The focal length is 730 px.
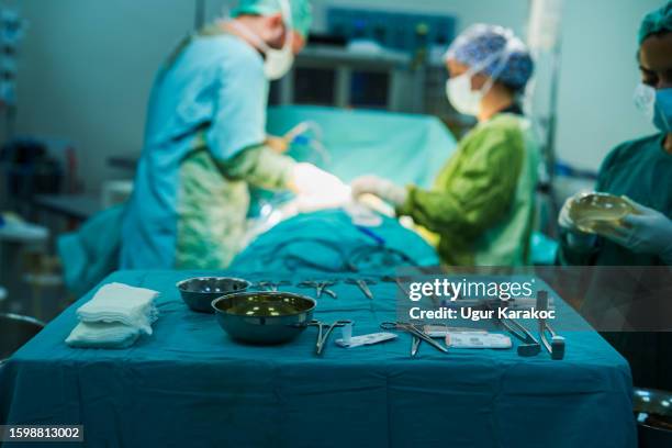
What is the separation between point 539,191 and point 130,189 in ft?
7.51

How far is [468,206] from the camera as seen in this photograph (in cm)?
267

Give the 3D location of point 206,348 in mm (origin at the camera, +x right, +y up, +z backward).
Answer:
(-235, -227, -1332)

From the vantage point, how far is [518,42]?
290 centimetres

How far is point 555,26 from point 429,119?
0.82 meters

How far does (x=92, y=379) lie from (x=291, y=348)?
0.35 m

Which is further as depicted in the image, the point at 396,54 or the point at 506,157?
the point at 396,54

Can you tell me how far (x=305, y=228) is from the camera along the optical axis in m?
2.47

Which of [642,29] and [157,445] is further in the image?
[642,29]

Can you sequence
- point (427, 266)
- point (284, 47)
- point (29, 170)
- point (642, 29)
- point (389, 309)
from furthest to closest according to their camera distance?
point (29, 170), point (284, 47), point (427, 266), point (642, 29), point (389, 309)

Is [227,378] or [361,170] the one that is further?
[361,170]

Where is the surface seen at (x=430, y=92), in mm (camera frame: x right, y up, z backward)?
(633, 875, -4887)

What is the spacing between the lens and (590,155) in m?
4.79

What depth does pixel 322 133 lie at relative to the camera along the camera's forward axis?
4.07m

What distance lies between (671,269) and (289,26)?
2.04 meters

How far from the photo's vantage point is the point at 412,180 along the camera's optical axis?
13.4 ft

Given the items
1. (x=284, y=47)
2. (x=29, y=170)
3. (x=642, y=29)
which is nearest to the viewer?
(x=642, y=29)

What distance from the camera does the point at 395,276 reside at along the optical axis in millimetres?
1897

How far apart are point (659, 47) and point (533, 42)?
2.31 m

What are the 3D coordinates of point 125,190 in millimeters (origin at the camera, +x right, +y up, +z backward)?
(-1205, 192, -4199)

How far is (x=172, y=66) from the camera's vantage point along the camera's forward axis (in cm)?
301

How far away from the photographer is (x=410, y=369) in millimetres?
1279

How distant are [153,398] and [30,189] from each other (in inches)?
160
